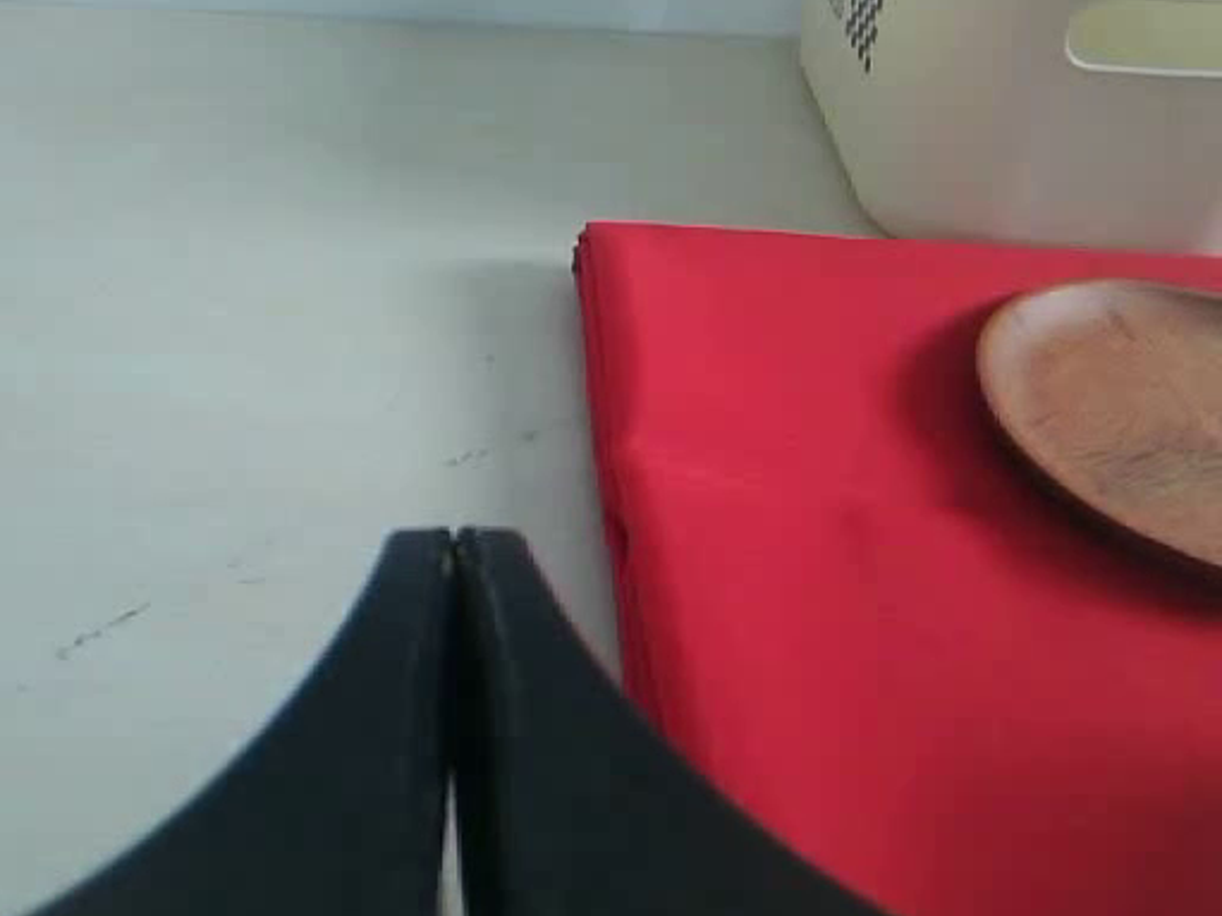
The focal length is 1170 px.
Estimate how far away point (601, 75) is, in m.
0.619
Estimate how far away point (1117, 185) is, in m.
0.443
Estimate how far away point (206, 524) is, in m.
0.357
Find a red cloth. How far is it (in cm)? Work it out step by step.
Location: (952, 689)
Endpoints: (618, 576), (1177, 576)
Span in the image = 1177 - 618 = 559 px
Real span ~ 16.0 cm
Distance = focal length * real span / span in the image = 1170 * 16.0 / 559 = 33.5 cm
